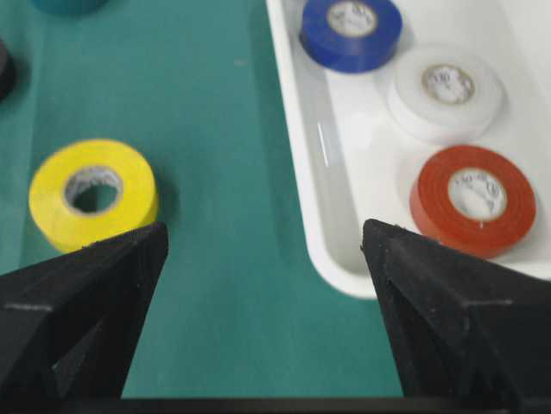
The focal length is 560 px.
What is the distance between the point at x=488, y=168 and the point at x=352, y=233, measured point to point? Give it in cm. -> That's roughly 9.6 cm.
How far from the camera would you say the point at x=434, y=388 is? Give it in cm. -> Close to 11.4 cm.
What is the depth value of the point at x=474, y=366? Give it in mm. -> Somewhere near 86 mm.
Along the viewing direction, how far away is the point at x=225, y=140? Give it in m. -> It's roughly 0.377 m from the lens.
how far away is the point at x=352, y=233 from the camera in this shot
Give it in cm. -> Its depth is about 34.8 cm.
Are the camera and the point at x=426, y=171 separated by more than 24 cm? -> yep
